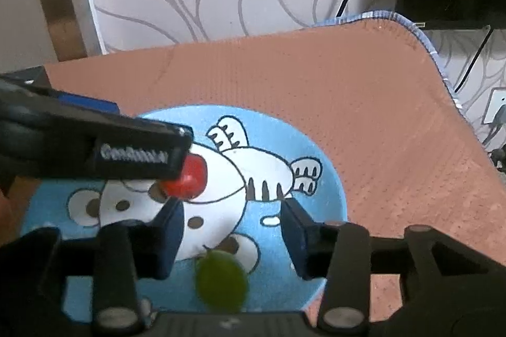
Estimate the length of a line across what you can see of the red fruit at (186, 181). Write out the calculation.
Actual size: about 3.3 cm
Endpoints: (171, 197), (205, 163)
Size in pixels = sqrt((205 - 171)^2 + (197 - 163)^2) = 48 px
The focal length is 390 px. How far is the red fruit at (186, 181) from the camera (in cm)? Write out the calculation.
Depth = focal length * actual size / size in pixels = 390 * 3.3 / 48 = 26.8 cm
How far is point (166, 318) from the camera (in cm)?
5.6
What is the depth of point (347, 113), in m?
0.339
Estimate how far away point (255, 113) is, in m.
0.292
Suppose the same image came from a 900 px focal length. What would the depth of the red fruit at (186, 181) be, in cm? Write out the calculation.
Depth = focal length * actual size / size in pixels = 900 * 3.3 / 48 = 61.9 cm
